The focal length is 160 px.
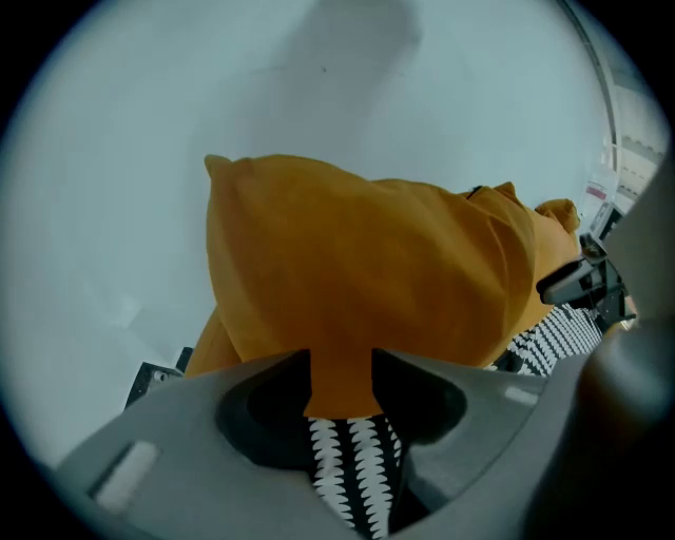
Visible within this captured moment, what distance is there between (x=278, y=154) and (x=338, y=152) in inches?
4.38

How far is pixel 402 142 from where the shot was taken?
0.264 meters

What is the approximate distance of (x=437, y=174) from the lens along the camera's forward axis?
30.7cm

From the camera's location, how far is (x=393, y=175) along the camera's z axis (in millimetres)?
303

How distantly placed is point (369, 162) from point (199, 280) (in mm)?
457

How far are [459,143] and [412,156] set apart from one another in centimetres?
14.3

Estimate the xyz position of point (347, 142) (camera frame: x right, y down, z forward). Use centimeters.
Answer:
(1.5, -24.5, 25.7)

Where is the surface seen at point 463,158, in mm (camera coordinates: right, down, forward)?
(308, -279, 286)

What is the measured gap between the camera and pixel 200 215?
0.263 m

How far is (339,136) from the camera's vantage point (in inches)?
9.75

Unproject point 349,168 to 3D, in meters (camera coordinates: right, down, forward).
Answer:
(0.019, -0.204, 0.284)

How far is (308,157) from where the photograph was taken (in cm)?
26.1

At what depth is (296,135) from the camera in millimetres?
235

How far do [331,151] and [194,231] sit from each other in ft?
1.105

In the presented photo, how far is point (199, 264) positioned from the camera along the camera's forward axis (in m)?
0.301

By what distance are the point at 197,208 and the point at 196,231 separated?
51 mm

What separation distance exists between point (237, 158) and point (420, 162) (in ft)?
1.239

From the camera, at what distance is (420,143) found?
26.6 cm
